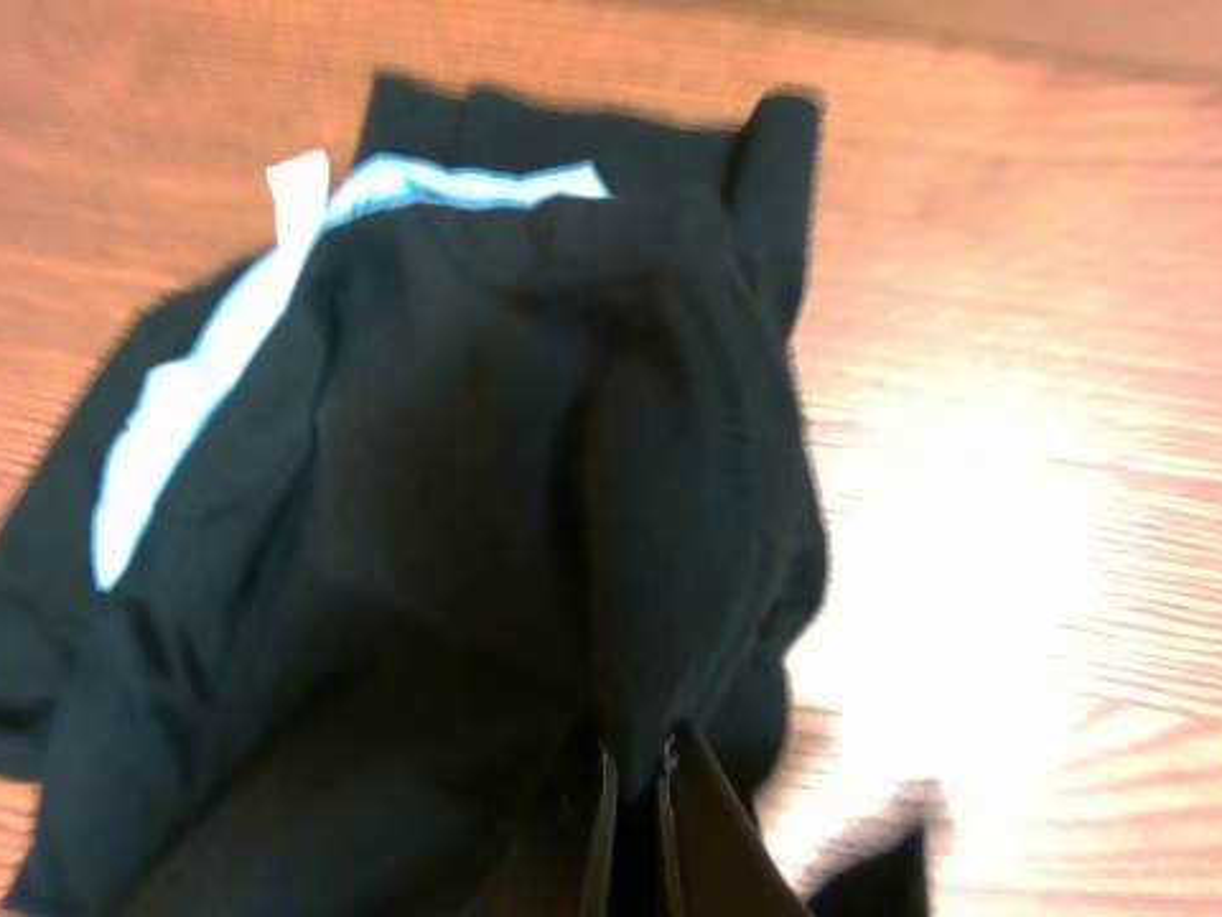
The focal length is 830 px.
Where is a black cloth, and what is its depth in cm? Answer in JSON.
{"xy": [477, 561], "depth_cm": 30.6}
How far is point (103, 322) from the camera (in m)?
0.357
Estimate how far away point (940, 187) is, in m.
0.342
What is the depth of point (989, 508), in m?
0.325
